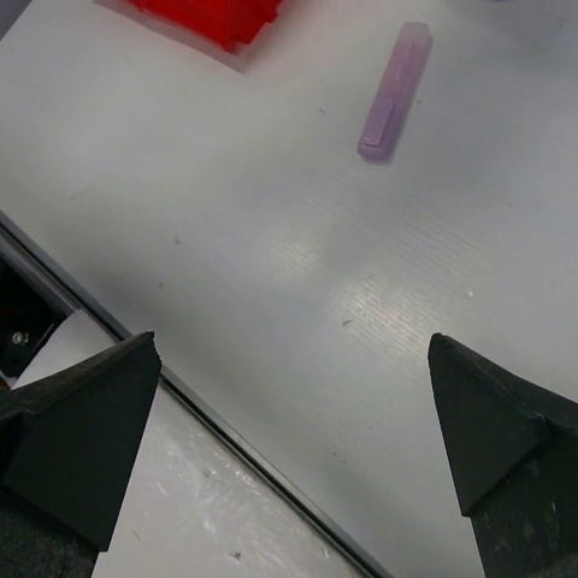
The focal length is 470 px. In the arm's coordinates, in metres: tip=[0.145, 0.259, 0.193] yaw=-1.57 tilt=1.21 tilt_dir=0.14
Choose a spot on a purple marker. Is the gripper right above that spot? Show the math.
Purple marker: pixel (400, 81)
Where the gripper would land: (393, 395)
Gap right in the picture ≈ 0.019 m
Gap up in the picture ≈ 0.232 m
Picture right, in the arm's axes = (cos(yaw), sin(yaw)) = (cos(-1.57), sin(-1.57)) = (0.001, -1.000)
Picture up, in the arm's axes = (-sin(yaw), cos(yaw)) = (1.000, 0.001)
Move = gap right × picture right + gap up × picture up = 0.019 × (0.001, -1.000) + 0.232 × (1.000, 0.001) = (0.232, -0.019) m
Goal = tip + move = (0.145, 0.259) + (0.232, -0.019) = (0.377, 0.240) m
Length of the move = √(0.232² + (-0.019)²) = 0.233 m
Lined up (within 0.02 m)? 0.233 ≥ 0.02, so no
